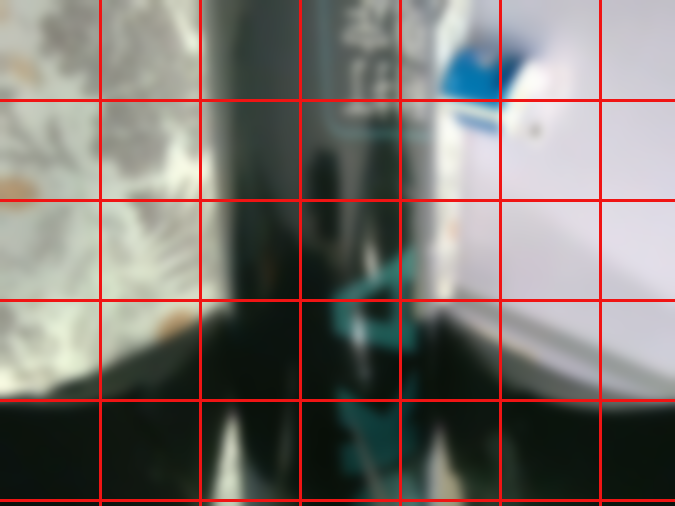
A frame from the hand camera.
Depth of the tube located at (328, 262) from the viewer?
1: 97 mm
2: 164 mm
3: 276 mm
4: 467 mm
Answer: 1
